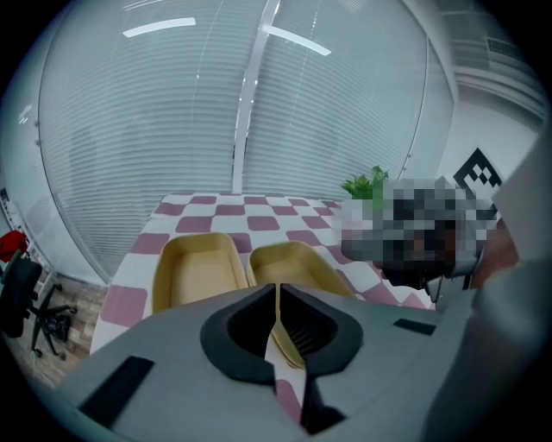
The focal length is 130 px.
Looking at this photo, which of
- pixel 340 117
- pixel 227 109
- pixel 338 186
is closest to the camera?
pixel 227 109

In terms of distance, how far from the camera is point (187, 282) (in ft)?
0.553

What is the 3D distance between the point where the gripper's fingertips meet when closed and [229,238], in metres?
0.137

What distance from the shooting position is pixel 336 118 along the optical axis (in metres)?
0.440

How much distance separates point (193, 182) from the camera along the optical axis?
431 mm

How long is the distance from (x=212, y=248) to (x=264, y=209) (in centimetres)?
22.7

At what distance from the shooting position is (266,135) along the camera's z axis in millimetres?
420

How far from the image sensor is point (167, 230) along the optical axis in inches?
9.87

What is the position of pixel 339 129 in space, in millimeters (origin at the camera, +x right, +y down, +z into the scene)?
(276, -398, 471)

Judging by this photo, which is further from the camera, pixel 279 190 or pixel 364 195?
pixel 279 190

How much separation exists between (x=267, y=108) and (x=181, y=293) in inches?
21.69

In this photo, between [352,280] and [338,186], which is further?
[338,186]

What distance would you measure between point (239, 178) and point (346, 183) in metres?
0.401

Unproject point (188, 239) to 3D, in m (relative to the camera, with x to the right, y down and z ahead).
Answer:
(-0.154, 0.034, 0.201)

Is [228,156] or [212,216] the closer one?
[212,216]

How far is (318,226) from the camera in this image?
392 millimetres

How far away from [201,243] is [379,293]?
0.371 meters

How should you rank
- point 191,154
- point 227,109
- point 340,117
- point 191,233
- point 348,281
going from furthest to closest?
1. point 340,117
2. point 191,154
3. point 227,109
4. point 191,233
5. point 348,281

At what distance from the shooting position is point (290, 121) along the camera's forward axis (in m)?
0.411

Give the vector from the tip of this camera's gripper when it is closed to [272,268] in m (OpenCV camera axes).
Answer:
(-0.016, 0.030, 0.109)

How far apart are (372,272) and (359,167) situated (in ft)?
1.914

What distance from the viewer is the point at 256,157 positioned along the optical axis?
0.458 m

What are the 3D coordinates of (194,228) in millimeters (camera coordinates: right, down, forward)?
(-195, 19, 279)

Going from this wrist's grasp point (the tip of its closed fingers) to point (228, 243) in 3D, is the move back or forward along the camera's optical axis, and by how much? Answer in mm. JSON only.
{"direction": "forward", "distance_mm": 108}

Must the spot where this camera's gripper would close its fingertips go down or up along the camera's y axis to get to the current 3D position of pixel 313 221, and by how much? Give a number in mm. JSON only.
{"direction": "up", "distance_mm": 50}

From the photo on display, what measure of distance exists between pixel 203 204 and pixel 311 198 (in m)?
0.446

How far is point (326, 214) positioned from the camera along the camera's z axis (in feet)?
1.572
